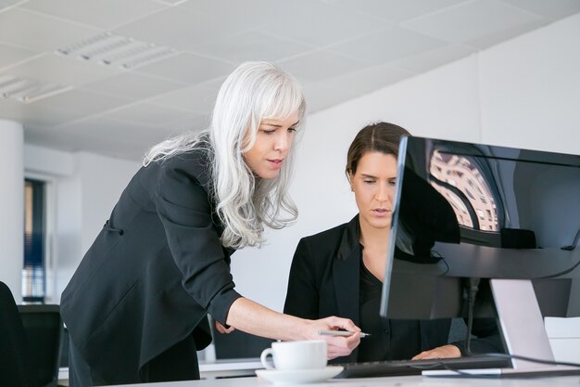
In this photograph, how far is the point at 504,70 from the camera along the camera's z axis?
241 inches

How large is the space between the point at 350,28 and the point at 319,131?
86.2 inches

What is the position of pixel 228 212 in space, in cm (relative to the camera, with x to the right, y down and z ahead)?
(-12, 4, 170)

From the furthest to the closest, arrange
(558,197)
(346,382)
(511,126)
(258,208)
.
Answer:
(511,126), (258,208), (558,197), (346,382)

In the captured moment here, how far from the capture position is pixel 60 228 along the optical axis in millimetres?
9141

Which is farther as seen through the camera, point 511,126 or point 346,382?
point 511,126

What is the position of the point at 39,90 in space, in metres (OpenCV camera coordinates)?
(-2.01, -0.83, 6.84)

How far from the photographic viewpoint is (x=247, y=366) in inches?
115

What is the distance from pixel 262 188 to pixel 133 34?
400cm

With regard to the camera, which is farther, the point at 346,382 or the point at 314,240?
the point at 314,240

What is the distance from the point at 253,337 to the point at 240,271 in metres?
3.41

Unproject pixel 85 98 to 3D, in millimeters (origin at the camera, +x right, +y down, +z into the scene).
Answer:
(-1696, -784, 7070)

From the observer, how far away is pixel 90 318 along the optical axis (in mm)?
1829

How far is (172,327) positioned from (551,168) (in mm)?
807

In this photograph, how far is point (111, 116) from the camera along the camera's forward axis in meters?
7.66

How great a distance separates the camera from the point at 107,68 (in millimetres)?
6328

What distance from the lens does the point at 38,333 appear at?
8.15 feet

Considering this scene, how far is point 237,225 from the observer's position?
1.71 meters

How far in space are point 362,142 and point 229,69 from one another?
4281mm

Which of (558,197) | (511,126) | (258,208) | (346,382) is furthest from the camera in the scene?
(511,126)

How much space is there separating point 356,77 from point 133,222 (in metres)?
5.08

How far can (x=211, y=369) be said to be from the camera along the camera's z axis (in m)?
2.87

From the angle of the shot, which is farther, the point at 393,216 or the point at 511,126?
the point at 511,126
